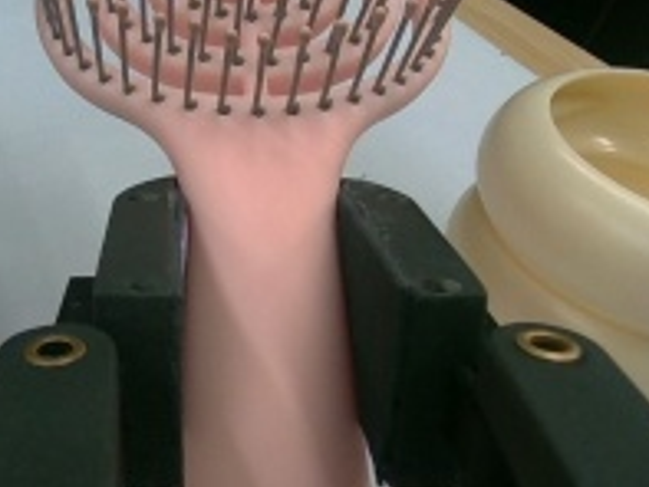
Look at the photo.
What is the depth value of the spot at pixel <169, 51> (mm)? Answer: 104
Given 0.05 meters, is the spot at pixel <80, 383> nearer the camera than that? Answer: No
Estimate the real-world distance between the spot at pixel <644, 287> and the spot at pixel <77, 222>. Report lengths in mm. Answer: 205
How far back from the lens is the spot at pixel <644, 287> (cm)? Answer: 19.0
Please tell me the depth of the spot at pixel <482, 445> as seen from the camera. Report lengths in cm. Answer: 8.0
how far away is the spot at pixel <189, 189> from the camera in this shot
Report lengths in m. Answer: 0.104
